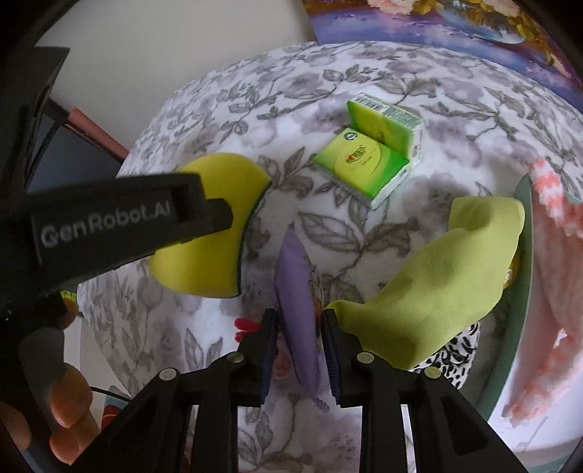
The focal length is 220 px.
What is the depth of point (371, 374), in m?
0.07
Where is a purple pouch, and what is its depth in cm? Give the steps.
Pixel: (295, 284)
Edge pixels: (280, 313), (314, 310)
Apparent size = sqrt((314 - 280)**2 + (313 - 310)**2) = 34 px
Physical size ~ 1.6 cm
Depth = focal length * physical size / apparent size = 220 * 1.6 / 34 = 10.4 cm
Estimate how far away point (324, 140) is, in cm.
20.1
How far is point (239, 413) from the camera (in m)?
0.16
